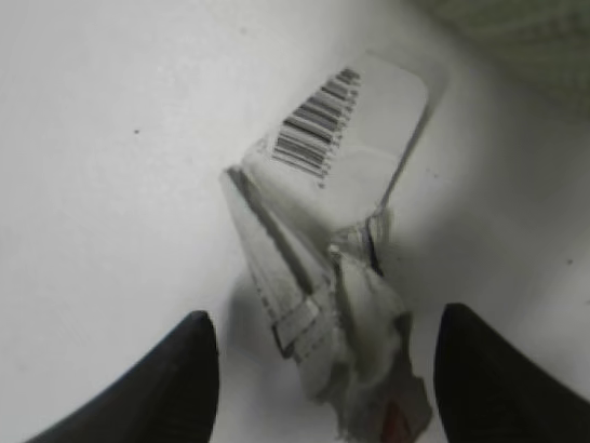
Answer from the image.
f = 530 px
[INFO] tool-frame move to the waste paper at [332, 292]: right: 0.1 centimeters, up: 1.7 centimeters, back: 0.2 centimeters
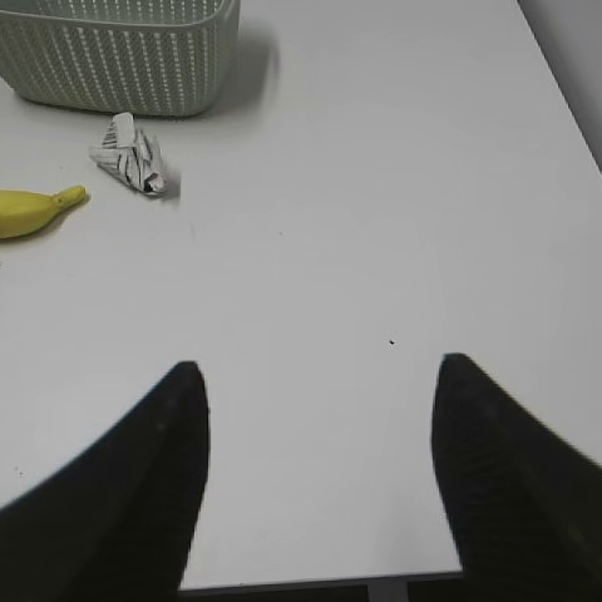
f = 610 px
[INFO] tool-frame move to the basket at [103, 57]: left: 15.4 centimeters, up: 3.3 centimeters, forward: 38.3 centimeters
